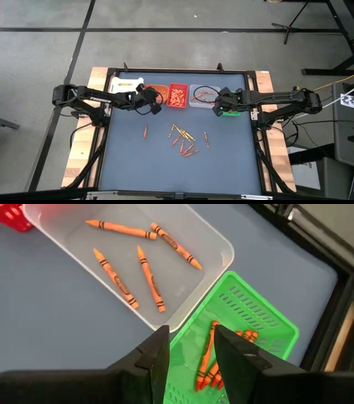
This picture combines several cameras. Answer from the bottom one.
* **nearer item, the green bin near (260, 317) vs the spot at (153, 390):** the spot at (153, 390)
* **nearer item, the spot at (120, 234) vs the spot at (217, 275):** the spot at (217, 275)
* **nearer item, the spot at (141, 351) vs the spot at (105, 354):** the spot at (141, 351)
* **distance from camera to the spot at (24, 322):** 204 millimeters
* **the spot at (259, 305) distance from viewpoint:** 214 millimeters
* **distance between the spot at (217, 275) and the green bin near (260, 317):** 83 millimeters
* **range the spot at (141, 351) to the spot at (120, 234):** 216 millimeters
